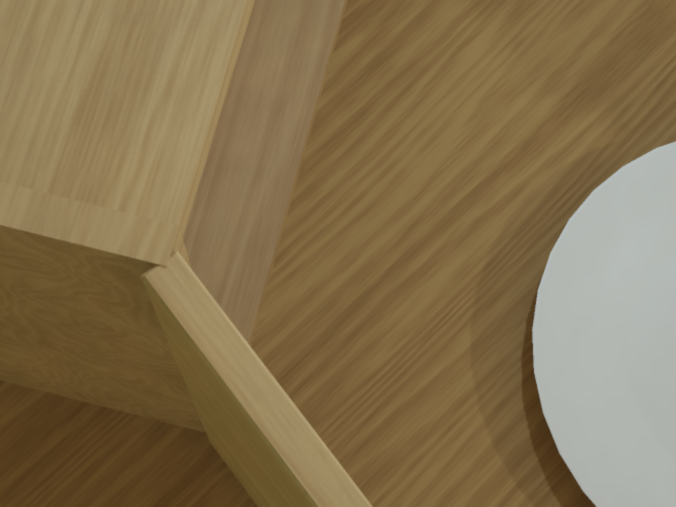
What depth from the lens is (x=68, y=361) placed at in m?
0.619

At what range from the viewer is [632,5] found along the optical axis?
31.63 inches

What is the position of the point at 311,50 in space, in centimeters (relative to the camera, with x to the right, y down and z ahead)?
(-1.6, -11.8, 77.4)

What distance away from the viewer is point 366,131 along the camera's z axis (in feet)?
2.542

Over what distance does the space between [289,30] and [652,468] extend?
32.2 cm

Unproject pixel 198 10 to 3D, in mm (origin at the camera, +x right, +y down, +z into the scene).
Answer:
(-47, -81, 445)

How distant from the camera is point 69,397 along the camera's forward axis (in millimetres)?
723

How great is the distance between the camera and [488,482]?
0.715 m

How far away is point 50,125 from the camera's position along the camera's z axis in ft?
1.415

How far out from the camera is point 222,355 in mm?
410

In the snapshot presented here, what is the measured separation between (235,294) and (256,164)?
0.077m

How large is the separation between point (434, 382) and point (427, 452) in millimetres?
39

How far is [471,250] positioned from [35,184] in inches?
14.63

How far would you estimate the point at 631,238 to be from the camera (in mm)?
746

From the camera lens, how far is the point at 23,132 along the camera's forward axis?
430 millimetres

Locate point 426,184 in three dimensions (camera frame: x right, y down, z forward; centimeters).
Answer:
(5.1, -4.0, 76.5)

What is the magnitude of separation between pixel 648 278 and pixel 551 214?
0.214 ft
